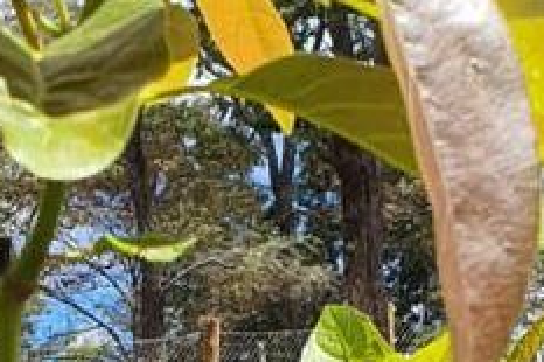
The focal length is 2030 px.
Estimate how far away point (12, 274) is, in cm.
80.8
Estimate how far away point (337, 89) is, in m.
0.84
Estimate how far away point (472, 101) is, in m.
0.69
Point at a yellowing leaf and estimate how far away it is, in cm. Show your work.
Pixel: (335, 101)
Edges: (218, 80), (412, 138)
Size in pixels = √((412 − 218)² + (138 − 80)²) = 202 px
Actual size ≈ 8.3 cm
Depth = focal length × actual size / size in pixels = 2030 × 8.3 / 202 = 83.4 cm
